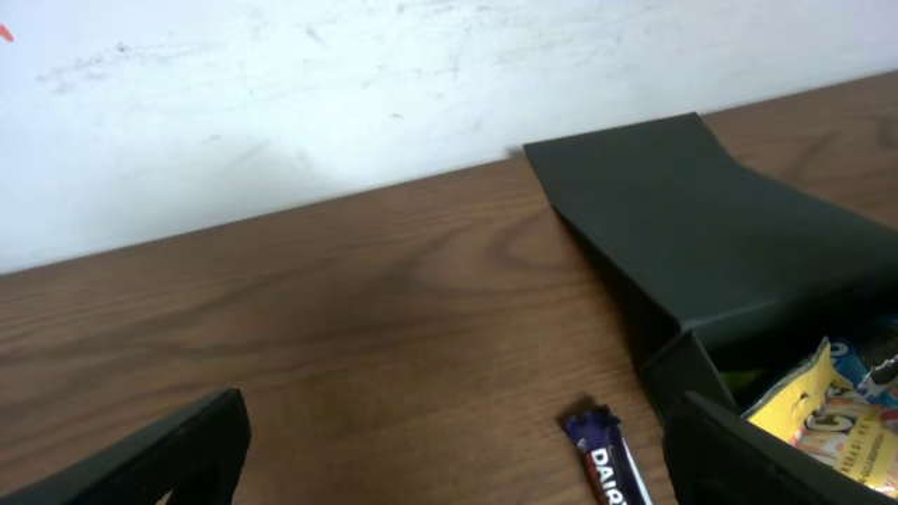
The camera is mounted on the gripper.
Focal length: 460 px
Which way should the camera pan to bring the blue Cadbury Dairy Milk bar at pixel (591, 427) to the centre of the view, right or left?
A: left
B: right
B: right
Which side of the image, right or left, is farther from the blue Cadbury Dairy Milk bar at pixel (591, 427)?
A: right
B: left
B: left
